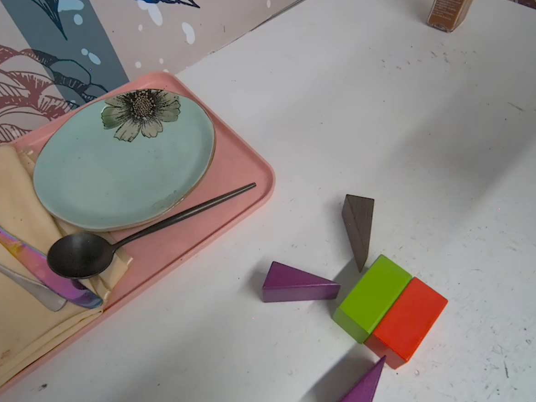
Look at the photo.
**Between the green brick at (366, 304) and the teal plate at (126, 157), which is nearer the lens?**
the green brick

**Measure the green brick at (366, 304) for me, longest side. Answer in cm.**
6.5 cm

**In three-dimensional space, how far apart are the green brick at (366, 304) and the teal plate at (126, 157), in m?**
0.299 m

